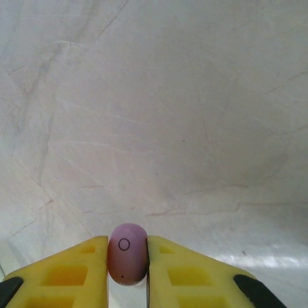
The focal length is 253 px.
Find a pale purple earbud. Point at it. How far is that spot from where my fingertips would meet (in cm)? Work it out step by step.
Where the fingertips would meet: at (127, 250), depth ≈ 9.3 cm
Pale purple earbud: at (128, 252), depth ≈ 8.4 cm
Forward = object depth - fingertip depth = 8.4 - 9.3 = -0.9 cm
Right of the fingertips ≈ 0.0 cm
Down from the fingertips ≈ -0.3 cm
Total distance = √(forward² + right² + down²) = √((-0.9)² + 0.0² + (-0.3)²) = 0.9 cm
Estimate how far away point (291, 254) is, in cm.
9.5
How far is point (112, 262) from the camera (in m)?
0.09
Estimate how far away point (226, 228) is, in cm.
11.0
